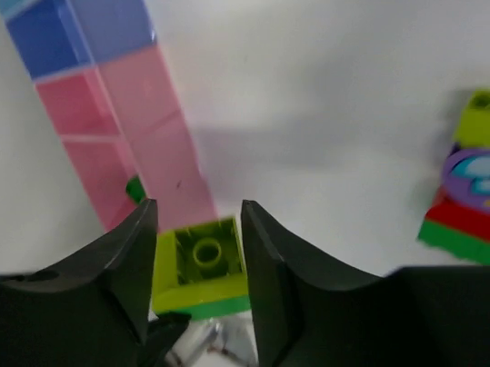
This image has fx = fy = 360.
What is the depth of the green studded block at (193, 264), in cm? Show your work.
True size ≈ 4.0 cm
Edge pixels: (187, 227), (204, 318)
Size in the image = √((204 - 187)² + (318 - 227)²) = 93 px
Distance from the camera = focal length · true size / size in the image = 360 · 4.0 / 93 = 15.5 cm
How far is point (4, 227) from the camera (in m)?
0.680
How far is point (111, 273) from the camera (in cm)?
7.3
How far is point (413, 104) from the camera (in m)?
0.224
